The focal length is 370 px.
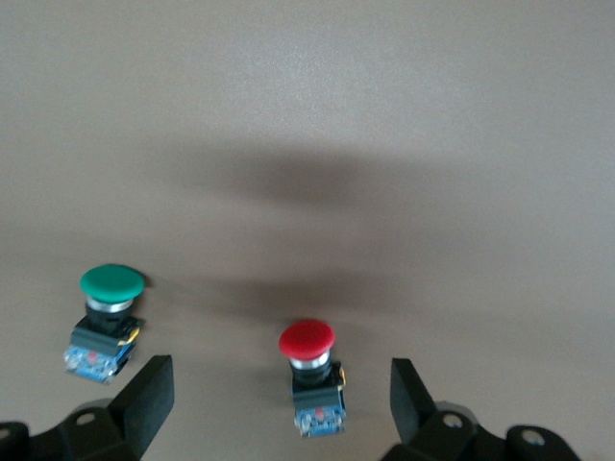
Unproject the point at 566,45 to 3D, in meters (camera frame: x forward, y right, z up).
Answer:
(0.215, 0.150, 0.109)

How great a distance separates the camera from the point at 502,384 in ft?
0.918

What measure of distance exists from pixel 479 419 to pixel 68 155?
356 millimetres

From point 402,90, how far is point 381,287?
0.428 ft

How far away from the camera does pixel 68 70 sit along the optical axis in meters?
0.230

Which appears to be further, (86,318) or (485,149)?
(86,318)

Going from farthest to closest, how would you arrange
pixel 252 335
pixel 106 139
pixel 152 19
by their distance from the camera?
1. pixel 252 335
2. pixel 106 139
3. pixel 152 19

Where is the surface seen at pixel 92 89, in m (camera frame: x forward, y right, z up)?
(0.233, -0.137, 0.090)

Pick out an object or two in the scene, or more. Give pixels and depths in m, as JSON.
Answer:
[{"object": "red button", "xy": [309, 376], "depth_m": 0.252}]

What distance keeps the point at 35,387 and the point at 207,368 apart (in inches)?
5.67

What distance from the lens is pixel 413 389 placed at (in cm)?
12.2

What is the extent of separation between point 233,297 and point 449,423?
0.191 metres

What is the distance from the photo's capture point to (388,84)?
22.5 centimetres

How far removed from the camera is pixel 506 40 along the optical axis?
21.5 cm

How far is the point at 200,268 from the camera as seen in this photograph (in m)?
0.263

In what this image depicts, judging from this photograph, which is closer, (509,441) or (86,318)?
(509,441)

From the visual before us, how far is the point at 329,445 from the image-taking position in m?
0.303

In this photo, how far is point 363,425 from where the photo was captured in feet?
0.972
